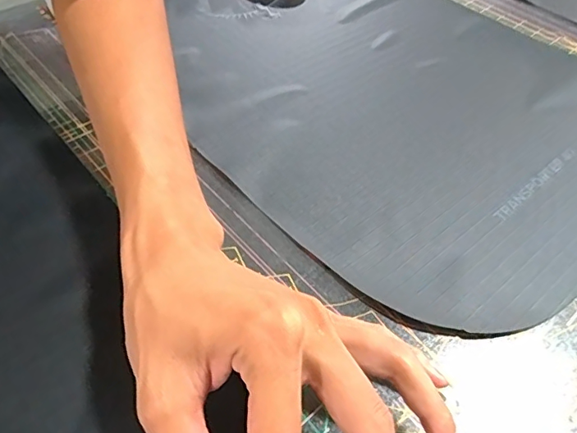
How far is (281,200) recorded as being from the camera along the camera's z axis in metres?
0.327

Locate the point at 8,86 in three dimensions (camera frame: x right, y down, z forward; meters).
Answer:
(-0.222, -0.105, 0.408)

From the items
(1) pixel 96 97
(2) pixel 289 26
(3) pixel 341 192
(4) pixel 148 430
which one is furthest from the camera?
(2) pixel 289 26

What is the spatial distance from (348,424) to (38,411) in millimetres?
150

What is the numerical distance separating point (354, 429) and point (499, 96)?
1.051 feet

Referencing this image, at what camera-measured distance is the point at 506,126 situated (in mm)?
383

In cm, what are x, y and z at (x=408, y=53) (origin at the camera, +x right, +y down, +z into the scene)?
(11.4, -15.4, 44.9)

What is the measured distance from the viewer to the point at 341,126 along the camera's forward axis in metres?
0.387

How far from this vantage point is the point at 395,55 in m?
0.447

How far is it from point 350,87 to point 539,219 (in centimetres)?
19.2

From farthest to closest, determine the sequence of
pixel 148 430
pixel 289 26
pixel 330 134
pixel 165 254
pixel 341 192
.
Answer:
pixel 289 26 > pixel 330 134 > pixel 341 192 > pixel 165 254 > pixel 148 430

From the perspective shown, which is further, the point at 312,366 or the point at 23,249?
the point at 23,249

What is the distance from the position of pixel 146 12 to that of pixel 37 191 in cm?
13.7

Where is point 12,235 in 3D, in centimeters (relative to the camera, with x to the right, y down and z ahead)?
(-16.6, 1.1, 31.4)

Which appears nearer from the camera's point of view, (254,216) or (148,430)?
(148,430)

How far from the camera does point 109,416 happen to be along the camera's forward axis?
9.59 inches

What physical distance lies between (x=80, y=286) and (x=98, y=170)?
9.4 centimetres

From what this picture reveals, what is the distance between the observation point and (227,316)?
20.3cm

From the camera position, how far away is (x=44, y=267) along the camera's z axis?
298 millimetres

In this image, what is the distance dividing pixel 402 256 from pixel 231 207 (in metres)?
0.114

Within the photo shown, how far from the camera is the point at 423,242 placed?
0.310 meters

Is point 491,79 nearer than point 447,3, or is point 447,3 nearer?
point 491,79

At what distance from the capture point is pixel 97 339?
268 mm
